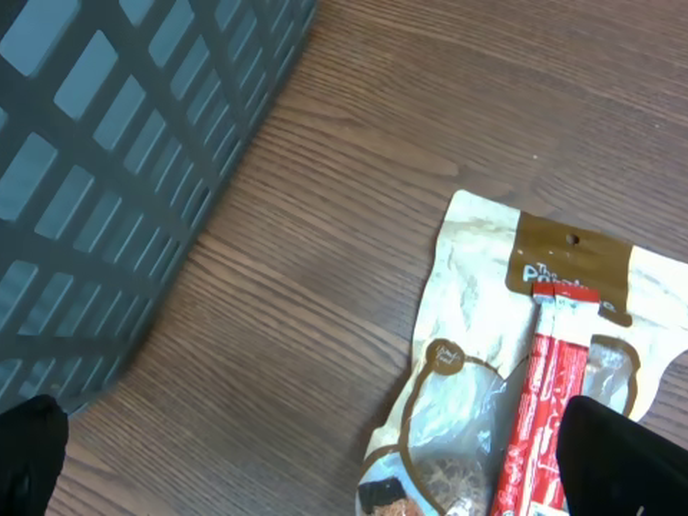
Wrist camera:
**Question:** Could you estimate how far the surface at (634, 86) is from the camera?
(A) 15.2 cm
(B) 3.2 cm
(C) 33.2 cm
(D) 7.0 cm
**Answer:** C

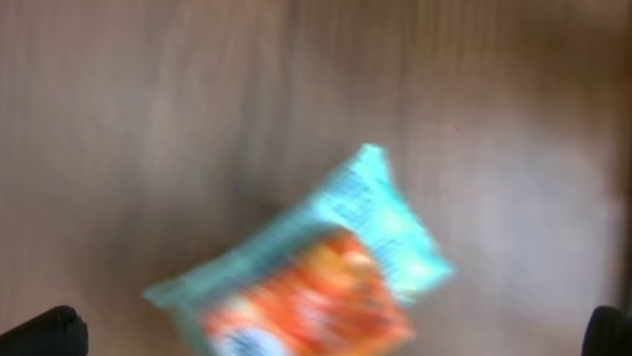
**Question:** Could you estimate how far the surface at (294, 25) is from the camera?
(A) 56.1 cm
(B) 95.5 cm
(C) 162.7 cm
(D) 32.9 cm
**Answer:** D

